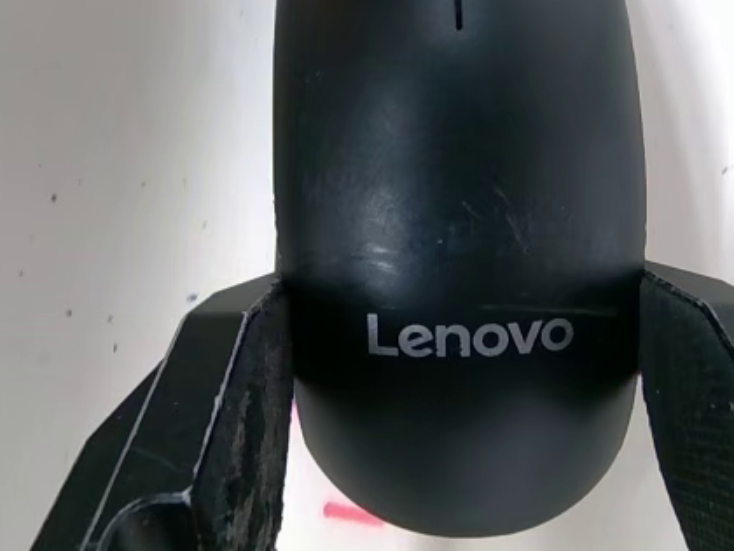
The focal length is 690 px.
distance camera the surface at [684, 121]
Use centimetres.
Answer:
12.7 cm
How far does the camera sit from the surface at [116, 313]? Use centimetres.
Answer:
13.2 cm
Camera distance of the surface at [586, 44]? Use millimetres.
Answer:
93 mm
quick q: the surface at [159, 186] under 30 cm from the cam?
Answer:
Yes
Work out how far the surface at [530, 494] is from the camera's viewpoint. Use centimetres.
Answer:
9.0 cm
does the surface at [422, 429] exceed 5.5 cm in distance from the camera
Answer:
Yes
